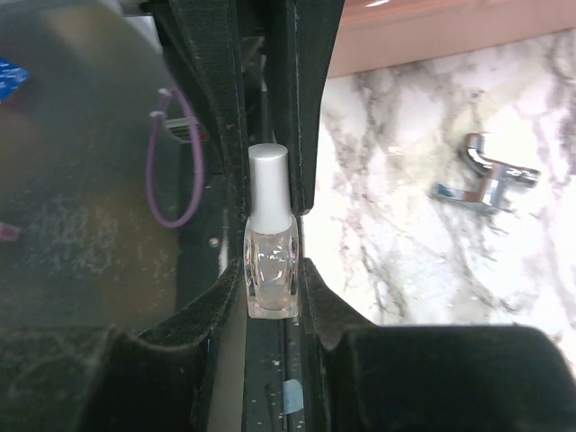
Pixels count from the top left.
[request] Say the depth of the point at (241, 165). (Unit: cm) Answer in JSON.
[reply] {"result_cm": 11.3}
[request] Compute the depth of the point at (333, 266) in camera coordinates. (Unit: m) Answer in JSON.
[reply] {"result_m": 0.394}
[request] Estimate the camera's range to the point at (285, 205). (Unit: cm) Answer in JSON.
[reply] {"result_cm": 12.6}
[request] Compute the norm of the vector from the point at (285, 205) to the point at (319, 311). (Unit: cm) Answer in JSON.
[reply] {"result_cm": 4.8}
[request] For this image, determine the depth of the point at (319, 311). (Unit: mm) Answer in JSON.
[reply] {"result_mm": 88}
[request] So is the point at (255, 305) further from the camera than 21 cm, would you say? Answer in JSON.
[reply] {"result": false}
